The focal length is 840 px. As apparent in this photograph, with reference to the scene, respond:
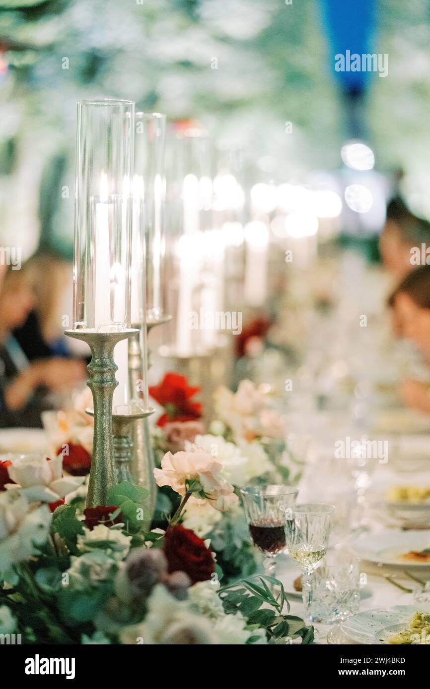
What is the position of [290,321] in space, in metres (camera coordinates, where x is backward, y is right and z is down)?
(-6.59, 0.59, -0.18)

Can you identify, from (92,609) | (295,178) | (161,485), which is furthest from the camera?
(295,178)

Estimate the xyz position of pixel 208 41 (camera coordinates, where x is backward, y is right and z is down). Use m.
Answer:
(-5.28, -0.04, -1.90)

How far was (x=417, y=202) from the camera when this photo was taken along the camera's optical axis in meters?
7.73

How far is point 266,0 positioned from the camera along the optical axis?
520cm

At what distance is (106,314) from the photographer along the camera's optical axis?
1329mm

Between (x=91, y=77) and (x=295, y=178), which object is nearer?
(x=91, y=77)

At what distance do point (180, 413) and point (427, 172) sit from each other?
246 inches

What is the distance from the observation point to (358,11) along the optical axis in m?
5.77

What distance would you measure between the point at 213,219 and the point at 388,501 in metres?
1.72

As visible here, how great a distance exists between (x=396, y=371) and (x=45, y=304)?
6.48 feet

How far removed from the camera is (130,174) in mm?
1369

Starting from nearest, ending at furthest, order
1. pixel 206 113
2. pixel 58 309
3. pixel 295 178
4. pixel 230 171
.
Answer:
pixel 230 171 → pixel 58 309 → pixel 206 113 → pixel 295 178

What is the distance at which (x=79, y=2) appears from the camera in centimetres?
444

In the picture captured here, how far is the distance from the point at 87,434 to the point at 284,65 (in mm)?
5027

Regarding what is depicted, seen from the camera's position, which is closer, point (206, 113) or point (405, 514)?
point (405, 514)

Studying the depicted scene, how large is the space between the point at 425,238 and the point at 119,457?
5194mm

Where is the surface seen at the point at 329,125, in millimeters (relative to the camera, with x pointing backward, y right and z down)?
(-7352, 1001, -1921)

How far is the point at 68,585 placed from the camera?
1.07m

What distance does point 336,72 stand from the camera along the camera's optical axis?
6.78 metres

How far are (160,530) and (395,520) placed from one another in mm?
1005

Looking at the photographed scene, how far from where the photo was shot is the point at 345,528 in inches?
69.6

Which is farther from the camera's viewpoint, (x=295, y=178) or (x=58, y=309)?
(x=295, y=178)
